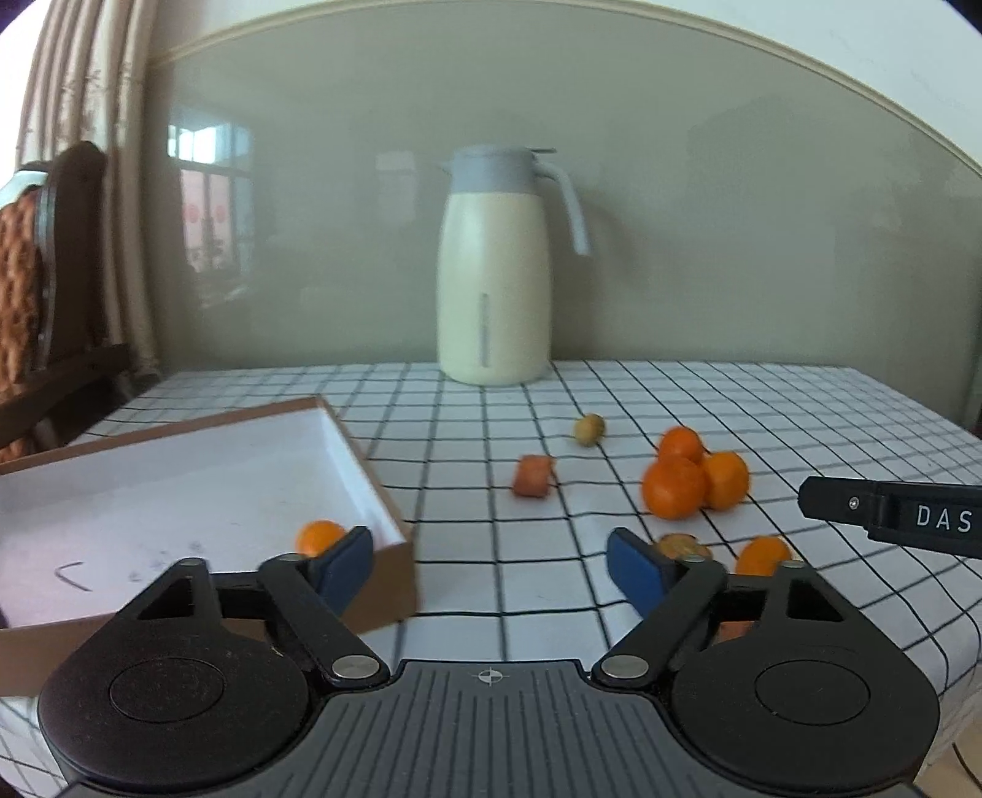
1. Tell me how far into the scene the small brown-green fruit at (x=590, y=429) sits, measured from the camera. Give it in m. Answer in JSON.
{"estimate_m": 0.363}
2. Kindly provide the distance between the cream thermos jug at (x=494, y=277) and the small brown-green fruit at (x=590, y=429). Give it in m. Answer in JSON.
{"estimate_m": 0.199}
3. Width of the reddish fruit at (x=533, y=476) greater than 0.014 metres? Answer in JSON.
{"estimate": true}
4. Tell me the distance between the reddish fruit at (x=533, y=476) and the shallow cardboard box at (x=381, y=491). Give it in m. Answer in JSON.
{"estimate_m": 0.105}
5. What's the camera's distance to the shallow cardboard box? Give it in m. Answer in JSON.
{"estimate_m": 0.228}
